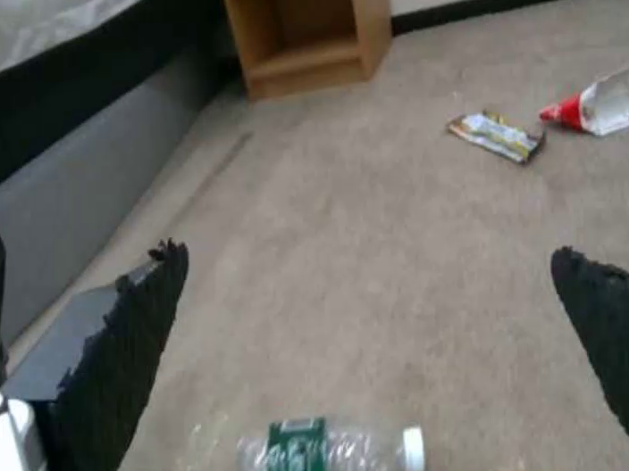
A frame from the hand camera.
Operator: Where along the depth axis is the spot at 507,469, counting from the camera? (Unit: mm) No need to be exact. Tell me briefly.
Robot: About 395 mm from the camera.
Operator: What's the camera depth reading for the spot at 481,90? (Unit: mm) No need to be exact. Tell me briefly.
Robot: Approximately 988 mm.
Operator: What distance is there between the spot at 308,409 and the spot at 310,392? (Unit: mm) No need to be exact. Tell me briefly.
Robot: Roughly 21 mm.
